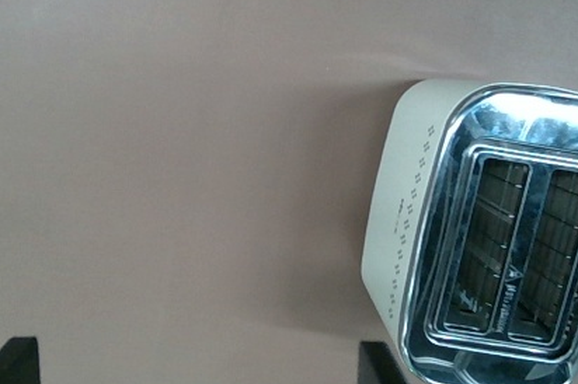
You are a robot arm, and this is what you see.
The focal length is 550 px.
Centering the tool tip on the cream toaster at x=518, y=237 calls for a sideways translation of 226 mm to the right.
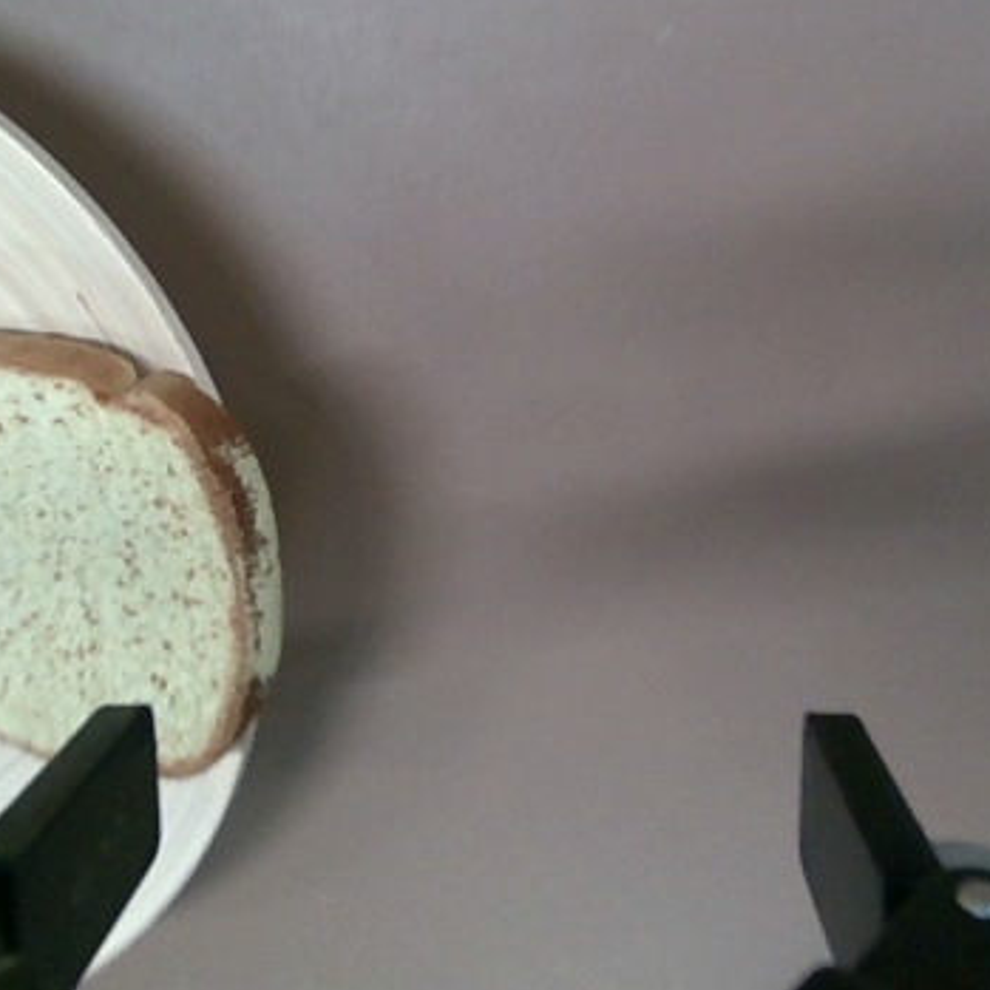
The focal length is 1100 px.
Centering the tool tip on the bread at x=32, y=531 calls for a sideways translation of 116 mm to the left.
